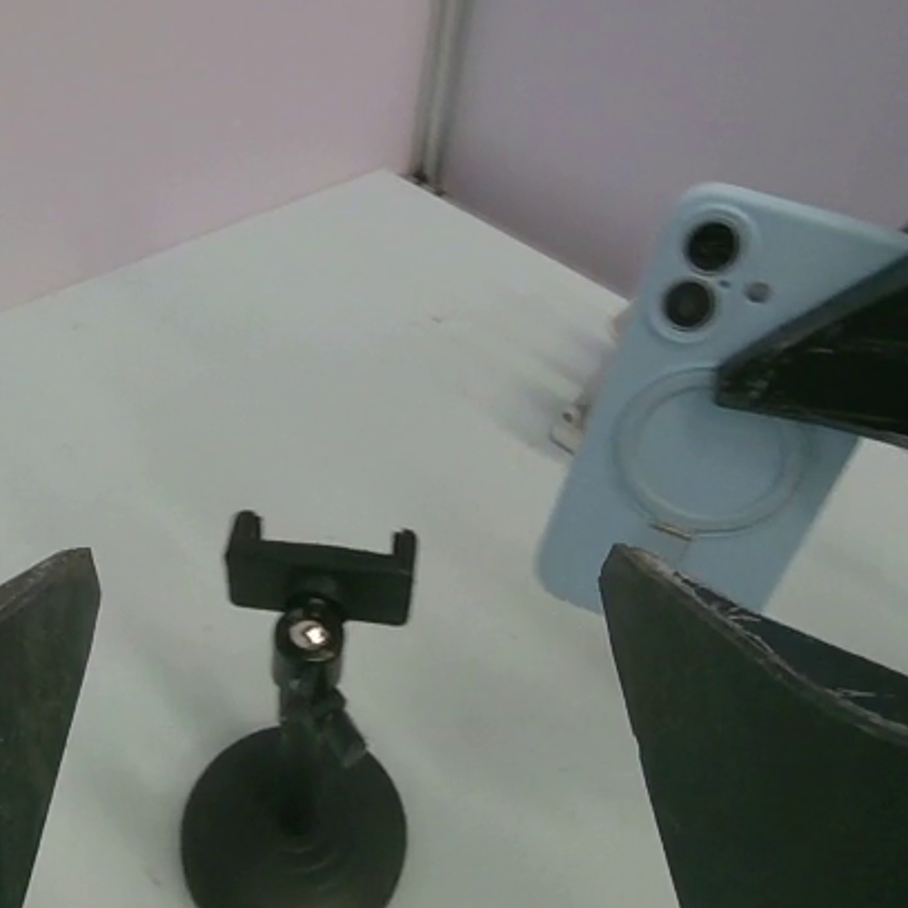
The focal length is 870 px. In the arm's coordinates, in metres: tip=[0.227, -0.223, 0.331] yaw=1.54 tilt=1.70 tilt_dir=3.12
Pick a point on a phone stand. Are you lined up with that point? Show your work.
Phone stand: pixel (294, 820)
Spot straight below the gripper: below the image
Gap right in the image ≈ -0.006 m
Gap up in the image ≈ 0.084 m
Image right, in the arm's axes = (cos(yaw), sin(yaw)) = (cos(1.54), sin(1.54)) = (0.031, 1.000)
Image up, in the arm's axes = (-sin(yaw), cos(yaw)) = (-1.000, 0.031)
Move = gap right · image right + gap up · image up = -0.006 · (0.031, 1.000) + 0.084 · (-1.000, 0.031) = (-0.084, -0.003) m
New position = tip + move = (0.227, -0.223) + (-0.084, -0.003) = (0.143, -0.226) m
Distance to move = √((-0.084)² + (-0.003)²) = 0.084 m
Lined up (within 0.02 m)? 0.084 ≥ 0.02, so no
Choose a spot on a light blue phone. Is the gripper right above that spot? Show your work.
Light blue phone: pixel (699, 484)
Spot straight below the gripper: below the image
Gap right in the image ≈ 0.111 m
Gap up in the image ≈ 0.088 m
Image right, in the arm's axes = (cos(yaw), sin(yaw)) = (cos(1.54), sin(1.54)) = (0.031, 1.000)
Image up, in the arm's axes = (-sin(yaw), cos(yaw)) = (-1.000, 0.031)
Move = gap right · image right + gap up · image up = 0.111 · (0.031, 1.000) + 0.088 · (-1.000, 0.031) = (-0.085, 0.114) m
New position = tip + move = (0.227, -0.223) + (-0.085, 0.114) = (0.142, -0.109) m
Distance to move = √((-0.085)² + 0.114²) = 0.142 m
Lined up (within 0.02 m)? 0.142 ≥ 0.02, so no
